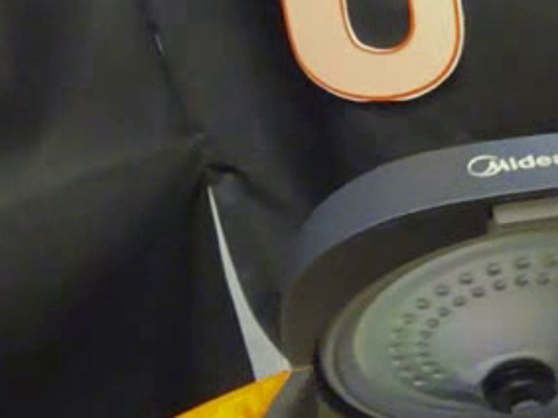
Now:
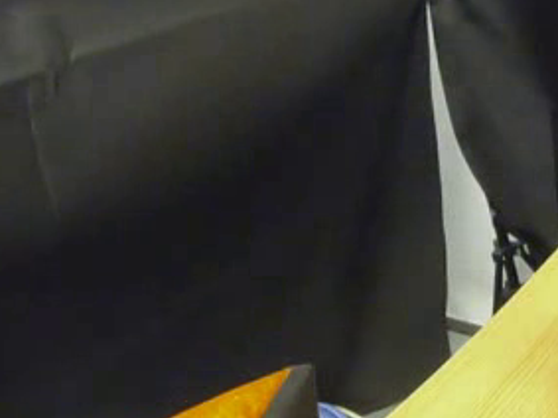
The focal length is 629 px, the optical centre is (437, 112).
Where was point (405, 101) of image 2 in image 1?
[195, 281]
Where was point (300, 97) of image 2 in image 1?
[72, 286]
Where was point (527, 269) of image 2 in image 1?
out of view
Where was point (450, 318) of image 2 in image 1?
out of view
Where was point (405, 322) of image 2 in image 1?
out of view
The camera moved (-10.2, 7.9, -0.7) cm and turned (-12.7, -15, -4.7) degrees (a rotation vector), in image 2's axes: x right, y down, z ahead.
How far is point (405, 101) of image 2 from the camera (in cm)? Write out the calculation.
Match in image 1: (195, 281)
Lens distortion: too large to triangulate
Depth ≈ 110.4 cm
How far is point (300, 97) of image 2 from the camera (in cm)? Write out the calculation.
Match in image 1: (72, 286)
Lens distortion: too large to triangulate
Depth ≈ 84.2 cm
